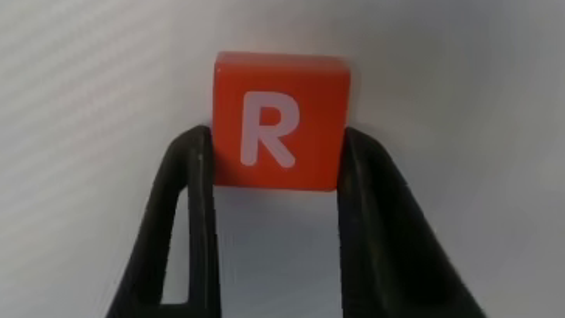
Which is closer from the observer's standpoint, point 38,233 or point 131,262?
point 131,262

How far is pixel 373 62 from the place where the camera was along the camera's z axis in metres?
0.12

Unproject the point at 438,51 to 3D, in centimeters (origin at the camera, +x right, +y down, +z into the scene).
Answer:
(3.6, -2.5, 12.3)

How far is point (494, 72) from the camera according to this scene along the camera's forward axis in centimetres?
12.6

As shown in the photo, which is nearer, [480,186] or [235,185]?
[235,185]

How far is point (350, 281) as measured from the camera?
101 millimetres

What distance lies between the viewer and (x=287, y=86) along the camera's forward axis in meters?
0.11

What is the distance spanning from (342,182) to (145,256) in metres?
0.05

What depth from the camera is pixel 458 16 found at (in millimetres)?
120

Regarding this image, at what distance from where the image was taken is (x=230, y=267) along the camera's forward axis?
142mm

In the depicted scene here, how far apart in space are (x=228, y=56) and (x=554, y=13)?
2.96 inches

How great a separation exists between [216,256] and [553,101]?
93 millimetres

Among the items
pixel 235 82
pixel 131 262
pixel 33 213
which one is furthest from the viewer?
pixel 33 213

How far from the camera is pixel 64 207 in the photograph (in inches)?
5.18

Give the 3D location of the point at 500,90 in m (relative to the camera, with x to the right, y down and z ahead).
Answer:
(0.052, -0.016, 0.127)

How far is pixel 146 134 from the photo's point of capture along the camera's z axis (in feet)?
0.41

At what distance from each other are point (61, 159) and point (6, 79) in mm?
24

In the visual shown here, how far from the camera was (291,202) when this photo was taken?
135 millimetres

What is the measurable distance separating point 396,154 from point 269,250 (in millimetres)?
43

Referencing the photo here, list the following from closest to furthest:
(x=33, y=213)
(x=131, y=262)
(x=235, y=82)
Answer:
(x=131, y=262)
(x=235, y=82)
(x=33, y=213)

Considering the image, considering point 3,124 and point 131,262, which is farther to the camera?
point 3,124

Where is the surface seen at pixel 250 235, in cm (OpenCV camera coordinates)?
(-0.9, 2.1, 13.8)
